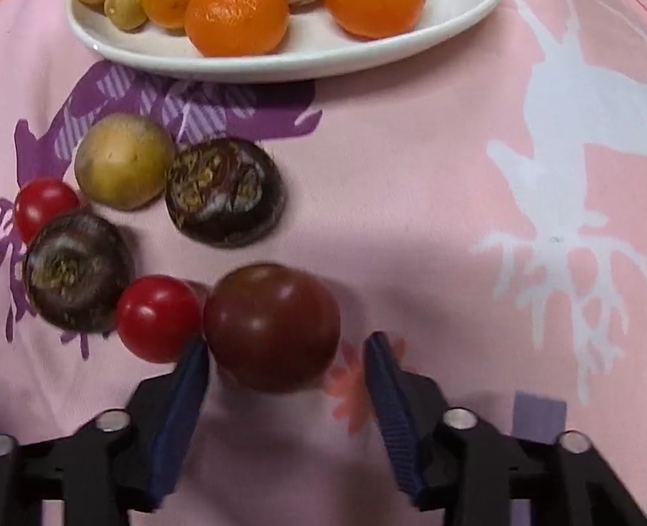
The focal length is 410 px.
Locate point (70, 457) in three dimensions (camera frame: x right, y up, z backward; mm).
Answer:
(-47, -38, -59)

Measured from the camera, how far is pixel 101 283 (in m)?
0.12

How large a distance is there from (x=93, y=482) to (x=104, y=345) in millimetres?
87

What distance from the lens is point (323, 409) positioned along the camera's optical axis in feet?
0.41

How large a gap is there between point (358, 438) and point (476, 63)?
0.556 ft

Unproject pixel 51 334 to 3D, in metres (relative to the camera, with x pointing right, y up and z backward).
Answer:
(-0.107, -0.030, -0.132)

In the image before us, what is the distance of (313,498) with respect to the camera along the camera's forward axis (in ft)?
0.38

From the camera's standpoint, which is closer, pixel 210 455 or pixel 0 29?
pixel 210 455

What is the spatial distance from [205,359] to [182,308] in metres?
0.02

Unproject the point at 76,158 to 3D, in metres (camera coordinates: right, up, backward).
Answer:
(-0.096, 0.040, -0.133)

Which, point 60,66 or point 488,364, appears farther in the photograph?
point 60,66

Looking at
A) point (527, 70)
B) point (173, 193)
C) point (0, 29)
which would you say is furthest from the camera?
point (0, 29)

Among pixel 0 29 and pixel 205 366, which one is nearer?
pixel 205 366

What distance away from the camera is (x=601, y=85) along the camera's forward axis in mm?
158

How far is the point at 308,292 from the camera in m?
0.11

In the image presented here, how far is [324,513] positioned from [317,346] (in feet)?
0.20

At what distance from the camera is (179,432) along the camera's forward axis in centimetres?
8.2

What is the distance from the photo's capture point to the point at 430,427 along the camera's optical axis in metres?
0.08

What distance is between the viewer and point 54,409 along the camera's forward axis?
0.12 m

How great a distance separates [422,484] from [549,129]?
15.6 cm

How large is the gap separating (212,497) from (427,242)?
11.6cm

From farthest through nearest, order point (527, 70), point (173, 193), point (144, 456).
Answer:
point (527, 70)
point (173, 193)
point (144, 456)

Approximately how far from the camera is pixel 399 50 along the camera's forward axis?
0.13 meters
